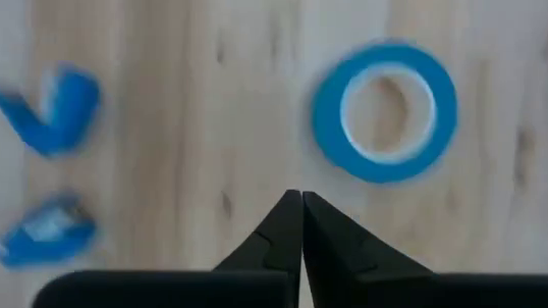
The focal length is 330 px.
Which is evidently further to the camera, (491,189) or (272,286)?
(491,189)

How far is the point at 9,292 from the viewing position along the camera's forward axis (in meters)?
0.172

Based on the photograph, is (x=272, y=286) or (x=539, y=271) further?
(x=539, y=271)

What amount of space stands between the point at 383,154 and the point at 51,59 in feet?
0.569

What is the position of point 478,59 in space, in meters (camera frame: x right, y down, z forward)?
(0.105, -0.049, 0.170)

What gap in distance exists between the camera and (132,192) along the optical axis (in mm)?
169

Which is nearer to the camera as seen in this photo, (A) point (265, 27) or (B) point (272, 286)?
(B) point (272, 286)

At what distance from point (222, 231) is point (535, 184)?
0.169 meters

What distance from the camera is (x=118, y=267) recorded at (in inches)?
6.82

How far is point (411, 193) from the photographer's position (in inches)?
6.95

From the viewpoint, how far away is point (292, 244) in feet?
0.230

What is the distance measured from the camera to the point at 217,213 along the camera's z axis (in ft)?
0.567

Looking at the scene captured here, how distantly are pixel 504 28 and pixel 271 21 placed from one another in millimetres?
119

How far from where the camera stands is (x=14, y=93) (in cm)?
16.1

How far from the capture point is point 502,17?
168 millimetres

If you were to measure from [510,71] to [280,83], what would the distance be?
12.0 centimetres

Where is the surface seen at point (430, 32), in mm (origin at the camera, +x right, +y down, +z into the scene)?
(79, -62, 167)
